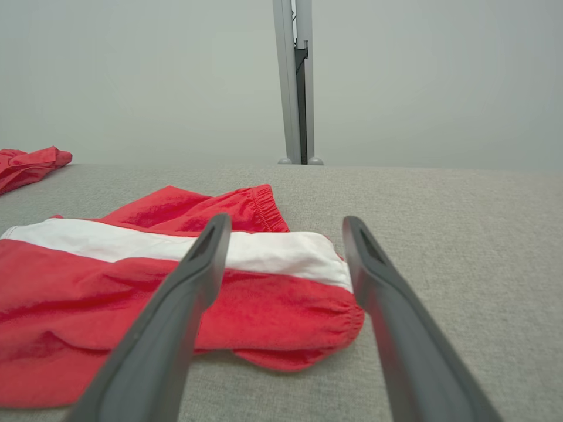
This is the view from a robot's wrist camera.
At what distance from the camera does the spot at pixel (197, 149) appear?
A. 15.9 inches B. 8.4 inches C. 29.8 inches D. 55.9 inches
C.
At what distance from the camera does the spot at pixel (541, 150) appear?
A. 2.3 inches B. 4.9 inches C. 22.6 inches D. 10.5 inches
C.
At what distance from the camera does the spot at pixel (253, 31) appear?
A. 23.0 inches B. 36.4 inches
A.
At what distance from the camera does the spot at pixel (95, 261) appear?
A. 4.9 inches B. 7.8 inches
B.
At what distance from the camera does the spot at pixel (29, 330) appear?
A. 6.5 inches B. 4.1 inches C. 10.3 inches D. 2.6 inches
A.
